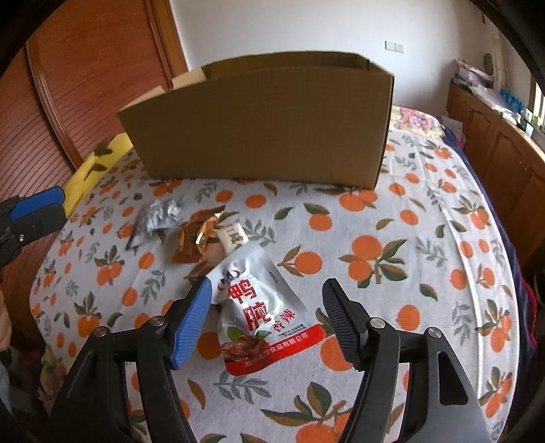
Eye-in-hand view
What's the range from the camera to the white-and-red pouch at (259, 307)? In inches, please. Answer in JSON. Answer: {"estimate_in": 5.2}
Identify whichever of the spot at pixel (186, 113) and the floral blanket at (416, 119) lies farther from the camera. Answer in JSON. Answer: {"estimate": "floral blanket at (416, 119)"}
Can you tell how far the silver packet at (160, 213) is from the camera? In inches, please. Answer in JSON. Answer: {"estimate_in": 7.8}
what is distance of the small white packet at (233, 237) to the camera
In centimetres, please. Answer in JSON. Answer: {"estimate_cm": 16.8}
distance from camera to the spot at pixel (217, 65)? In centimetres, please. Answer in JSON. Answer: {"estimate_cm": 31.5}
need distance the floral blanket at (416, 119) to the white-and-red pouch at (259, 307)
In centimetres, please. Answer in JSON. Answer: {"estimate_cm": 122.9}
